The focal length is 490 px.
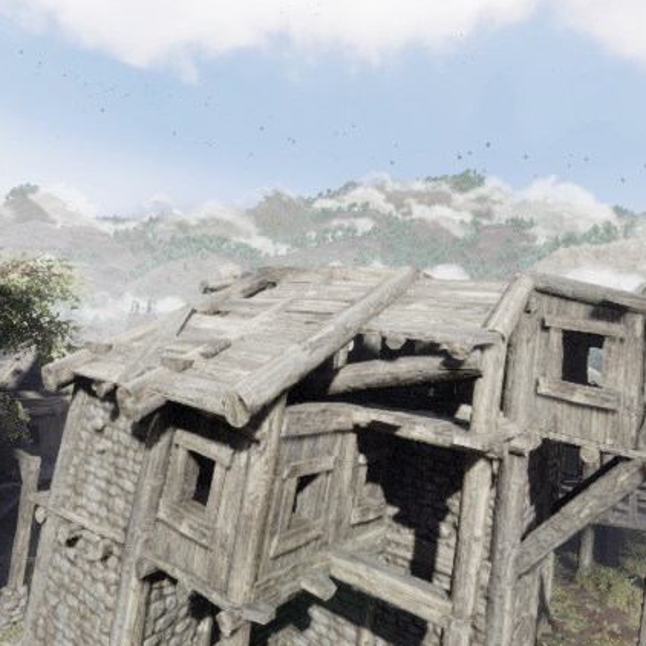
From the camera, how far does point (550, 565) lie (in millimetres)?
13333

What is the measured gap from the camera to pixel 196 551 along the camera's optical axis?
7.68m

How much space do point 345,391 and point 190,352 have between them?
9.82ft

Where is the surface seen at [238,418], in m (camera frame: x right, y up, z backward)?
(-1.22, -1.38, -6.80)

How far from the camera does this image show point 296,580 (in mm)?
8123

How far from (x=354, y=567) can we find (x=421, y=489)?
8.43 ft

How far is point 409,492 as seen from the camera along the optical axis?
35.3 feet

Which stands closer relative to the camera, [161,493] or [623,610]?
[161,493]

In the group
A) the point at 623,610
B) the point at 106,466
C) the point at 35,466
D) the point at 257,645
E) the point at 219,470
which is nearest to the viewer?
the point at 219,470

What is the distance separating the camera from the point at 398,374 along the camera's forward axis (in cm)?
874

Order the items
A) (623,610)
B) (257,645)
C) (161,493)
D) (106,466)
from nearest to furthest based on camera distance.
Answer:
(161,493)
(106,466)
(257,645)
(623,610)

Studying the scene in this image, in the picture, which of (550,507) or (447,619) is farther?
(550,507)

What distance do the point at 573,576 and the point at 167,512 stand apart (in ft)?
49.2

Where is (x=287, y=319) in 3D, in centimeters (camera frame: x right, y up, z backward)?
(-78, 3, -1021)

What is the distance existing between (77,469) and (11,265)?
6220 mm

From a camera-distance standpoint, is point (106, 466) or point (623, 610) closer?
point (106, 466)

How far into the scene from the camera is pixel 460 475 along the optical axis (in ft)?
33.7

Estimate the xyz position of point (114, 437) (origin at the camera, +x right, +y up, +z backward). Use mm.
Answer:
(-4019, -2223, -9075)

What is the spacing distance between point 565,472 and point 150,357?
1852 centimetres

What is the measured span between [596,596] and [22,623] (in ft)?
53.8

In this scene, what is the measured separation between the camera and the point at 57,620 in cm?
898

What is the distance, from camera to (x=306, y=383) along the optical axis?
9.72 meters

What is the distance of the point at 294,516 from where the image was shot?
8613mm
